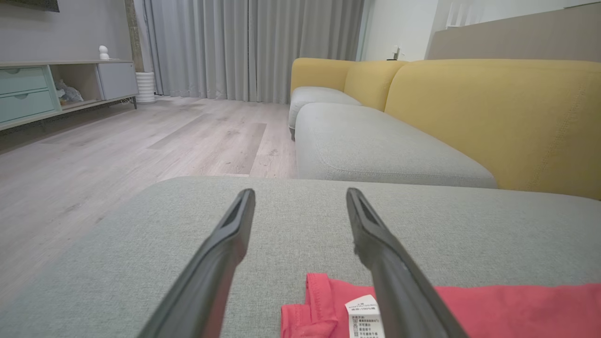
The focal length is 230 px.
point 268,60 depth:
3.351 m
point 49,128 camera range:
1.702 m
farther-by point 108,111 vs point 550,301:
2.091 m
